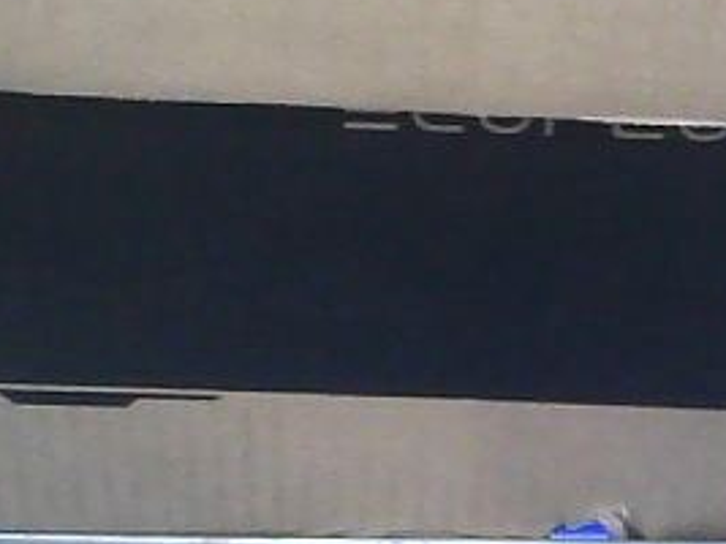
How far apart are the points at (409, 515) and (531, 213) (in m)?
0.082
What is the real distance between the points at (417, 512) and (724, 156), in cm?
10.8
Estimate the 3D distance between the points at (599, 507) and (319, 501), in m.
0.061
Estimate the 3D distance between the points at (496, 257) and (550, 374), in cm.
3.1
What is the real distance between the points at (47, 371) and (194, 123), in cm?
6.8
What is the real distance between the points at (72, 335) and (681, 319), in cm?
12.3
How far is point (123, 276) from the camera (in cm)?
26.3
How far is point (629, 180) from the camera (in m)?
0.250
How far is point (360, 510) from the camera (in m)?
0.295
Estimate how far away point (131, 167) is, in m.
0.250
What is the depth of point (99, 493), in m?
0.294
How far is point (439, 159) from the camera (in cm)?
25.0
